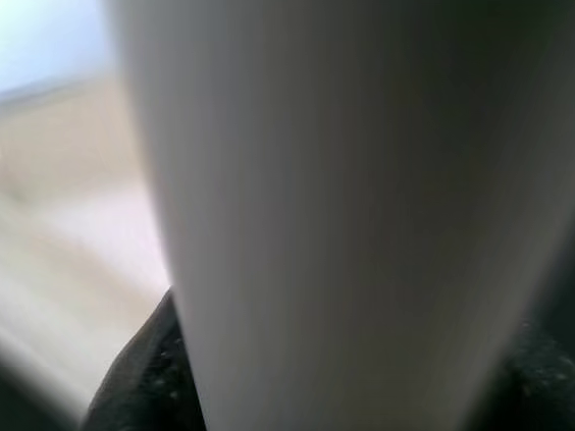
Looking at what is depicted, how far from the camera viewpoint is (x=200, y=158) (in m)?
0.070

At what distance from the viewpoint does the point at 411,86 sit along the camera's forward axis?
4.5cm

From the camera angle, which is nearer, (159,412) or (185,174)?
(159,412)

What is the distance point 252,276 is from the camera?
0.060 meters

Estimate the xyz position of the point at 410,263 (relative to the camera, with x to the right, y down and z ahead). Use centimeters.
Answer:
(1.7, 0.7, 5.6)

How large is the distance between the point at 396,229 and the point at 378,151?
1.1 cm

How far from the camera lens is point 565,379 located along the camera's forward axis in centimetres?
6.1

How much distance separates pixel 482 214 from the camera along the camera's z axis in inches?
3.20

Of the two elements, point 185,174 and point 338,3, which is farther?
point 185,174

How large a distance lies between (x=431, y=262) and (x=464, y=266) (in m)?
0.019

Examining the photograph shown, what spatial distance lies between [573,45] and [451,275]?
0.054m

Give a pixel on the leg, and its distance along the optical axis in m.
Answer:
(354, 199), 0.052 m

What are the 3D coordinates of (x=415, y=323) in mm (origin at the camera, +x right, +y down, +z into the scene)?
(19, 16, 60)

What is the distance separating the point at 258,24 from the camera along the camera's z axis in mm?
46

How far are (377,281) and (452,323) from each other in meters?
0.017

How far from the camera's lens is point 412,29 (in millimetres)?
43

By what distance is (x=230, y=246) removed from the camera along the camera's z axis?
0.211 ft
